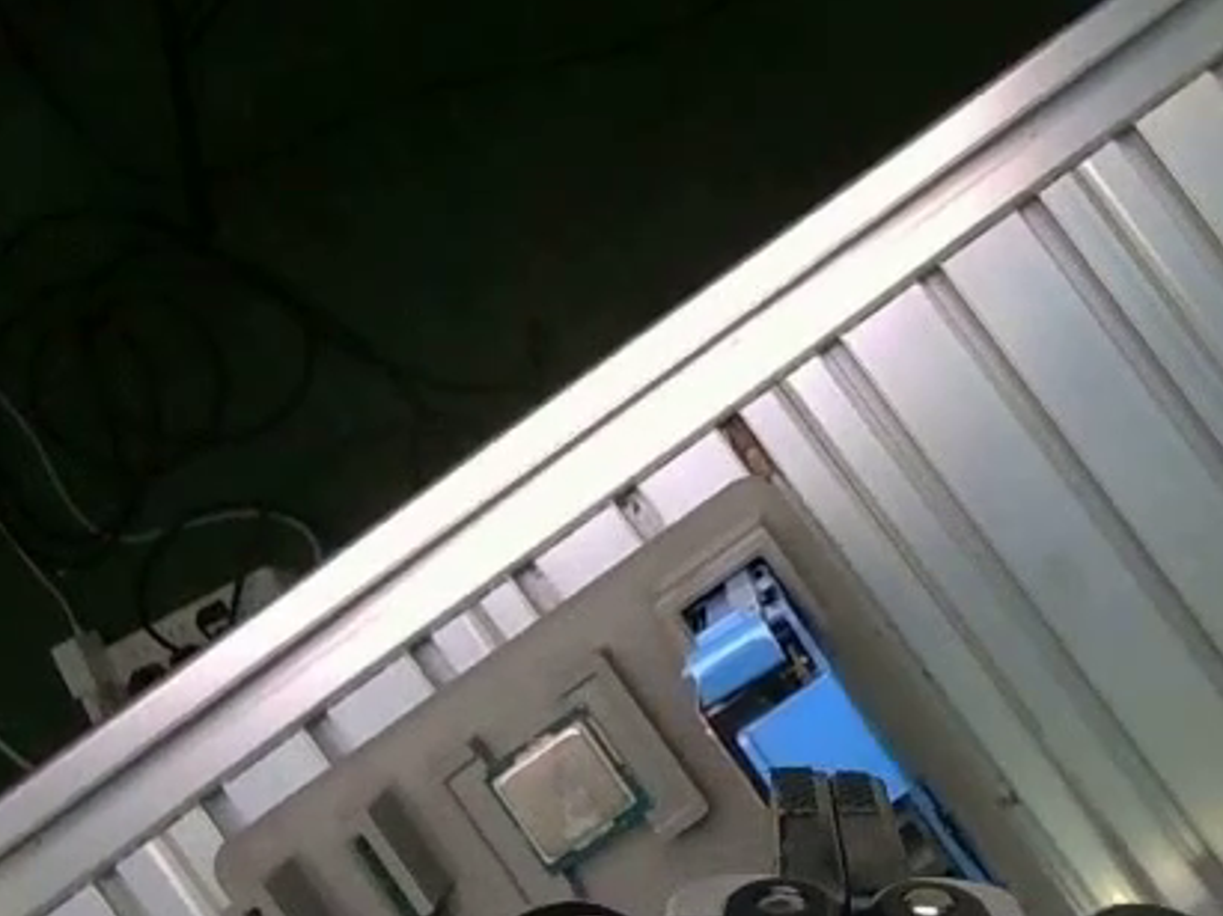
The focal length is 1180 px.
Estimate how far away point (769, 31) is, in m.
1.219
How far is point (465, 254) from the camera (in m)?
1.199
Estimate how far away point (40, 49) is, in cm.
119.9
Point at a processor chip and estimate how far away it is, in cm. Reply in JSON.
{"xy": [560, 786], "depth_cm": 34.6}
